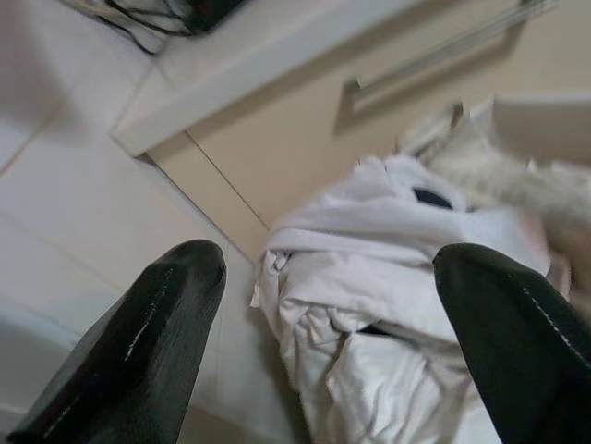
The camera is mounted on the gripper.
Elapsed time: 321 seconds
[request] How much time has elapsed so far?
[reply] So far, 321 seconds have elapsed.
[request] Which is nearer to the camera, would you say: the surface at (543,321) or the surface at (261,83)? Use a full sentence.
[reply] In this photo, of the surface at (543,321) and the surface at (261,83), the one closer to the camera is the surface at (543,321).
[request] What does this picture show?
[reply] A close, slightly blurry view shows two dark gripper fingers in front of crumpled white fabric, beside a pale cabinet or drawer front.
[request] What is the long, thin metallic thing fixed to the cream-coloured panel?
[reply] It looks like a bar handle for a drawer or cabinet.
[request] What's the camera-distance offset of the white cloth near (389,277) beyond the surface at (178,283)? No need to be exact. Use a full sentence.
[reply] The difference in camera distance, the white cloth near (389,277) minus the surface at (178,283), is 23cm.
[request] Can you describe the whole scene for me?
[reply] Two dark gripper fingers reach in from the bottom of the view, with a heap of crumpled white fabric between and behind them. Behind the fabric is a cream panel with a metal bar handle and a white edge. Pale tiles fill the left side, and some dark cables are near the top.
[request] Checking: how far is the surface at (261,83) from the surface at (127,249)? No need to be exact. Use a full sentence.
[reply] The actual distance between the surface at (261,83) and the surface at (127,249) is close to 21cm.
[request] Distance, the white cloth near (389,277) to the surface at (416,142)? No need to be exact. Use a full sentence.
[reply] The 3D distance between the white cloth near (389,277) and the surface at (416,142) comes to 16cm.
